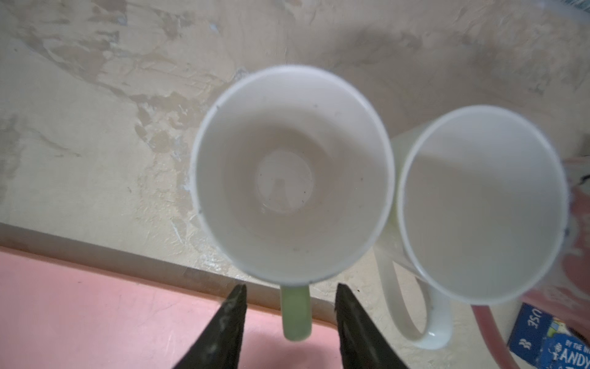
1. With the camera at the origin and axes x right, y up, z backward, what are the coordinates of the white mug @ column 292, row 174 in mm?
(0, 6, -185)
